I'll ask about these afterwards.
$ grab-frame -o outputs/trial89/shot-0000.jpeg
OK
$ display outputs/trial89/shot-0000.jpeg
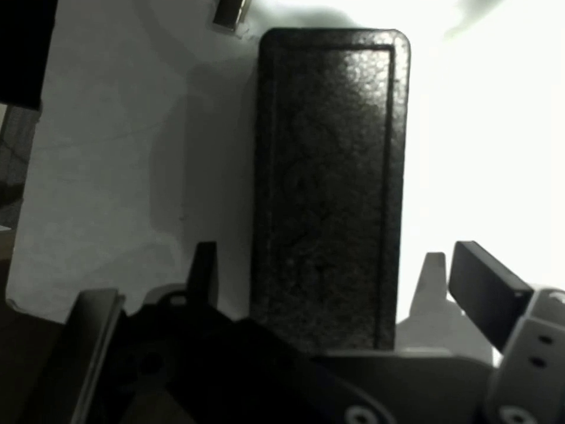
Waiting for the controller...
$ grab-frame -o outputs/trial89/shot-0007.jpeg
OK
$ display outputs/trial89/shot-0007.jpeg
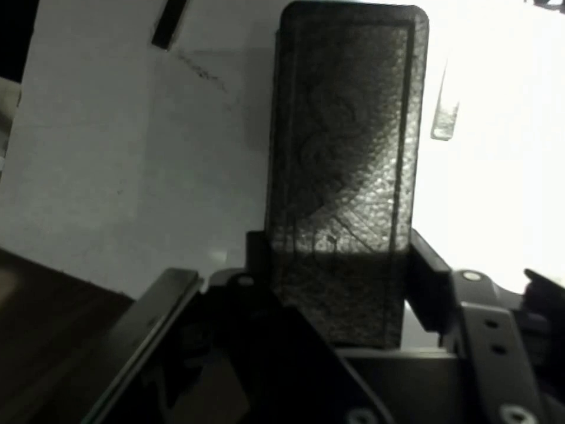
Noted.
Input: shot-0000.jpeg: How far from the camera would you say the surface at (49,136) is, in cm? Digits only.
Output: 17.8
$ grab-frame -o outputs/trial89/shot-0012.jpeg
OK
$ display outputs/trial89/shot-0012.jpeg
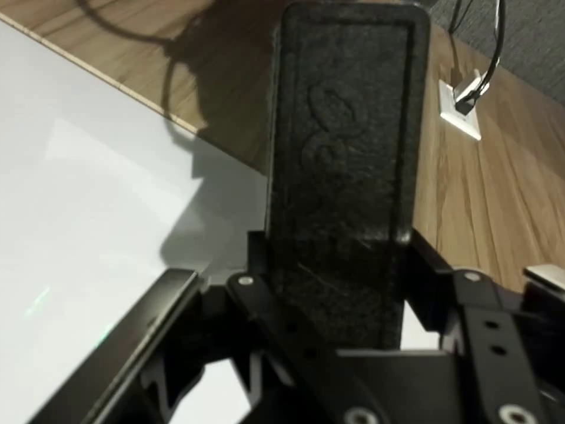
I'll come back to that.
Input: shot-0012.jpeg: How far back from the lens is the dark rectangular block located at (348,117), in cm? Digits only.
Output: 14.9
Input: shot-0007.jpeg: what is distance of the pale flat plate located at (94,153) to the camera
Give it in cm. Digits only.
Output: 22.8
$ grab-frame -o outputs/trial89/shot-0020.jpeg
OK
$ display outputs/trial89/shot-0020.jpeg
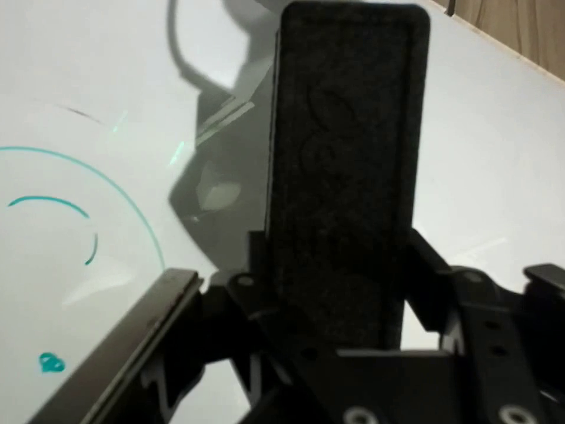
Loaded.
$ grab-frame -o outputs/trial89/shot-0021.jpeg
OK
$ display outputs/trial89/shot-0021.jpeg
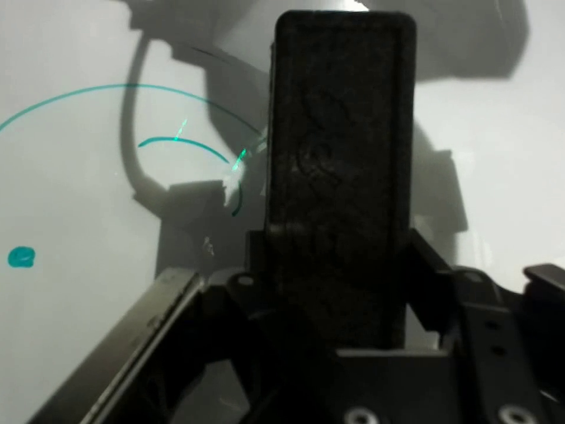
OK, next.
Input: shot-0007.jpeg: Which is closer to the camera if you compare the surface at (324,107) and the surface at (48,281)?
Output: surface at (324,107)
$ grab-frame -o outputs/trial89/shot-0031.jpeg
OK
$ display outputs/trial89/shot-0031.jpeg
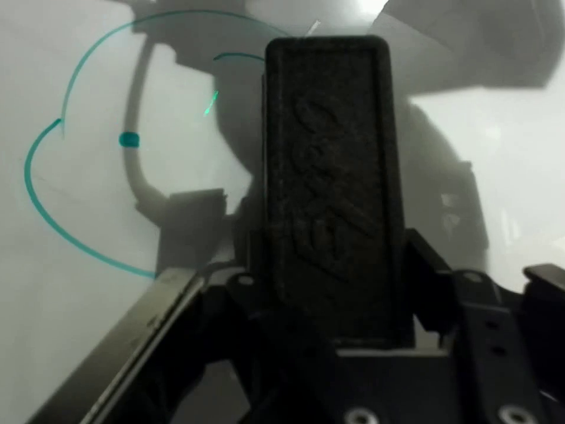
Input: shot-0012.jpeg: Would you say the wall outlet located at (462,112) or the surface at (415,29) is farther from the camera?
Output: wall outlet located at (462,112)
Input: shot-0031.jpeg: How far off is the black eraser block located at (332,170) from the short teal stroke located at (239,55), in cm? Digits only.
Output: 11.9
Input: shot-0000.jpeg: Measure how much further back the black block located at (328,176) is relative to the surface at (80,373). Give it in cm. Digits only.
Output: 6.2
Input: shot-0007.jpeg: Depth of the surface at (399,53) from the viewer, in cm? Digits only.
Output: 14.7
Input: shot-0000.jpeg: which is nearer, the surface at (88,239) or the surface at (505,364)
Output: surface at (505,364)
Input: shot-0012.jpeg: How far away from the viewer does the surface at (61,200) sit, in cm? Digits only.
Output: 30.1
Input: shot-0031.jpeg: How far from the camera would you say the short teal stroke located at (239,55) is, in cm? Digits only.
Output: 23.9
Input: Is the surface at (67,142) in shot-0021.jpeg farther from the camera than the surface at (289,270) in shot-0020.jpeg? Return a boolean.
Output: true
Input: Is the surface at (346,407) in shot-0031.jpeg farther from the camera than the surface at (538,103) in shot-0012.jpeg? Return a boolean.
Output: false
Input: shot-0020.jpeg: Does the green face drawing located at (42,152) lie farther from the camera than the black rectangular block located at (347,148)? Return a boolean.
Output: true
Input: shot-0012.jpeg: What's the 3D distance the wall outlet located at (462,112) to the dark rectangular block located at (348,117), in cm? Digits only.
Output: 70.0
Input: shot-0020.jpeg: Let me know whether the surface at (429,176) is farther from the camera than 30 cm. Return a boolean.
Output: true
